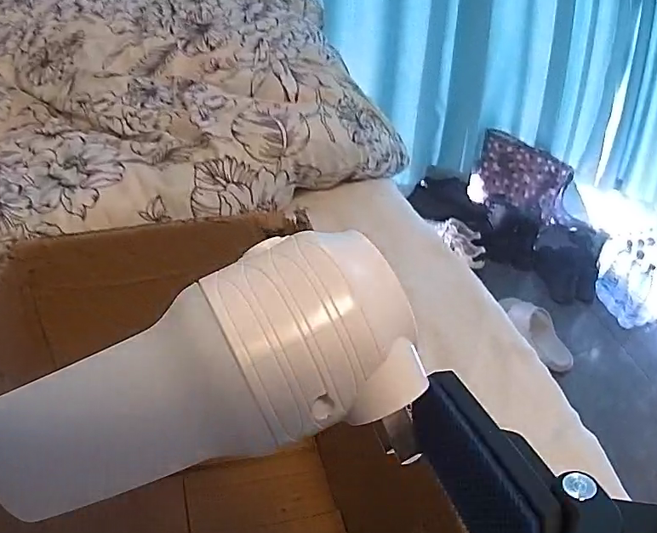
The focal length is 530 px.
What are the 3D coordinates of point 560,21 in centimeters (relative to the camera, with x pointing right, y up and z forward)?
(90.3, 84.2, 165.0)

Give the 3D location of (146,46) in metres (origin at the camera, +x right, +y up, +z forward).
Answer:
(-0.257, 0.325, 0.691)

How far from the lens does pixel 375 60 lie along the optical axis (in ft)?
4.911

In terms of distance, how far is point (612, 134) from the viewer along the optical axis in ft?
6.534

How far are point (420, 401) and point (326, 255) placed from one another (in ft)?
0.123

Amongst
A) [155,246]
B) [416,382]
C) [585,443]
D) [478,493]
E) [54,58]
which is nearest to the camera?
[478,493]

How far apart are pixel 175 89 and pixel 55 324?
16.25 inches

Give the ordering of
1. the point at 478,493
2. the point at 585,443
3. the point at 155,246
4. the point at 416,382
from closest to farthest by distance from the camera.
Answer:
the point at 478,493 < the point at 416,382 < the point at 155,246 < the point at 585,443

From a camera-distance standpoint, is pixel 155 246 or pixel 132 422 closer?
pixel 132 422

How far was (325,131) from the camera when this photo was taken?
0.625m

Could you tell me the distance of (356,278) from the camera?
0.106 meters

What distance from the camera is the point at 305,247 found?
0.355 ft

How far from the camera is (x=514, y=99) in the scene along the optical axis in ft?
6.106

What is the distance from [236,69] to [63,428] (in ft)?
2.228

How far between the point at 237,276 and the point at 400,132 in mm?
1667

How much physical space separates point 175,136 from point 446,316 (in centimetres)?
38.0

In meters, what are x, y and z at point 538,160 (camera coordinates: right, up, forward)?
(0.816, 0.375, 1.868)

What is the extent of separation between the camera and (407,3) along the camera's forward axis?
1418 millimetres

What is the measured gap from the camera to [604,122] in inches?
77.36

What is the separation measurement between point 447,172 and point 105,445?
193.1 cm

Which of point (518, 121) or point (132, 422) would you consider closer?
point (132, 422)

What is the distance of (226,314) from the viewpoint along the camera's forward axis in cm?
9.8
